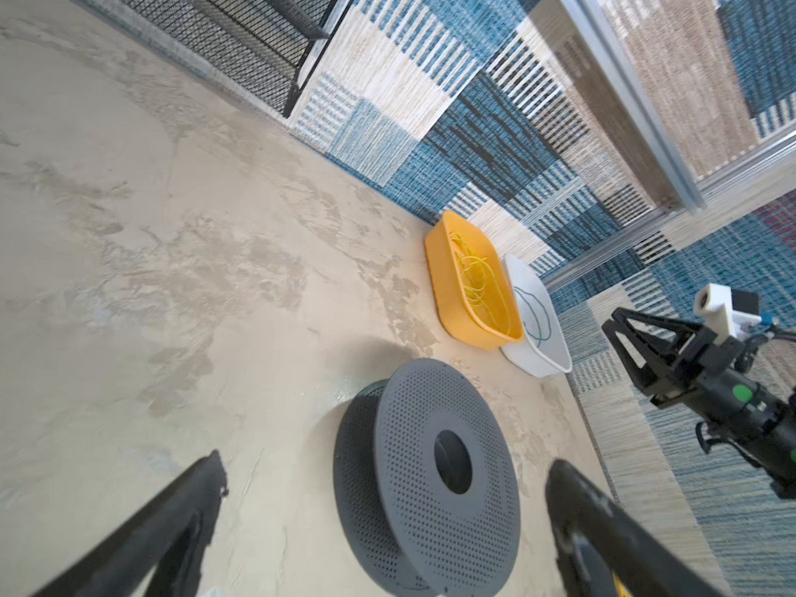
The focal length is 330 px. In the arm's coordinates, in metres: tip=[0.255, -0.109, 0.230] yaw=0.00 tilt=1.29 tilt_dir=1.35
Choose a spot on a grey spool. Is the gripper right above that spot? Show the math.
Grey spool: at (444, 492)
Where the gripper would land: (174, 562)
Error right in the picture ≈ 0.191 m
Error up in the picture ≈ 0.052 m
Picture right, in the arm's axes = (cos(yaw), sin(yaw)) = (cos(0.00), sin(0.00)) = (1.000, 0.000)
Picture up, in the arm's axes = (-sin(yaw), cos(yaw)) = (0.000, 1.000)
Move = error right · picture right + error up · picture up = 0.191 · (1.000, 0.000) + 0.052 · (0.000, 1.000) = (0.191, 0.052) m
New position = tip + move = (0.255, -0.109) + (0.191, 0.052) = (0.446, -0.057) m
Distance to move = √(0.191² + 0.052²) = 0.198 m
Lined up (within 0.02 m)? 0.198 ≥ 0.02, so no
